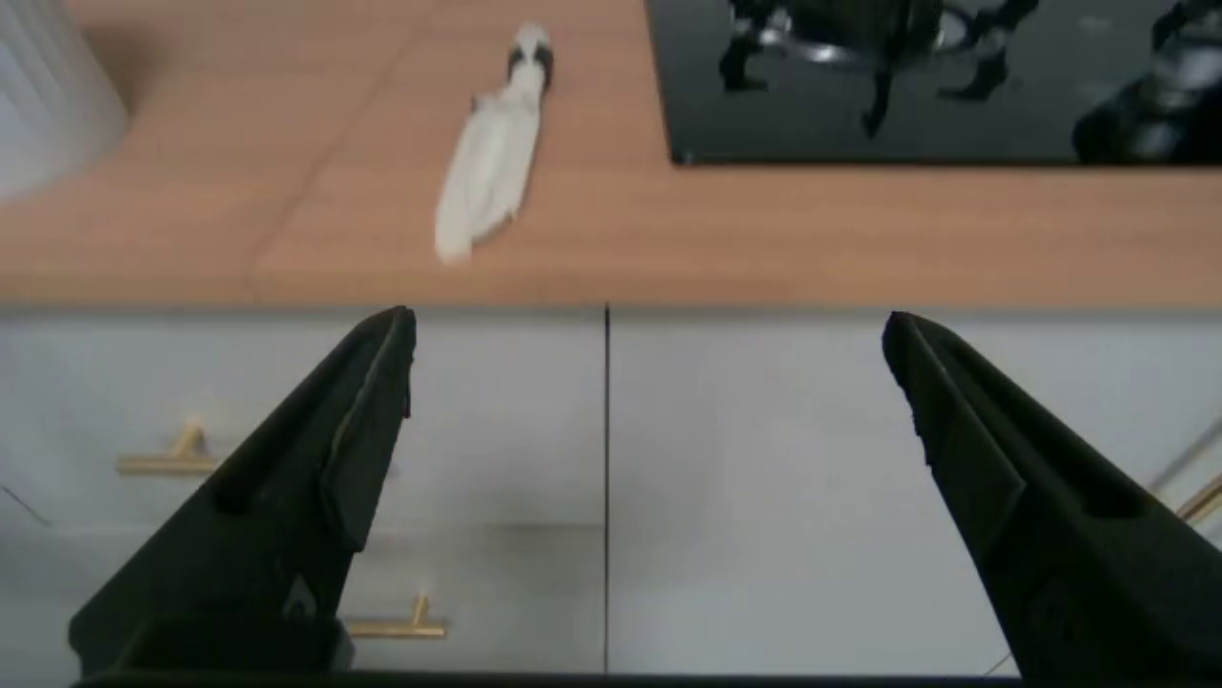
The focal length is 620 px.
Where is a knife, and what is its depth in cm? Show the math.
Position in the image: (493, 169)
Endpoints: (461, 134), (533, 157)
Size in pixels = √((533 − 461)² + (157 − 134)²) = 76 px
Physical size ≈ 3.5 cm
Distance = focal length × physical size / size in pixels = 620 × 3.5 / 76 = 28.6 cm
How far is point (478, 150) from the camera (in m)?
0.28
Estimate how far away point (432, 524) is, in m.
0.41
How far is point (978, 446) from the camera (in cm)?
9.2
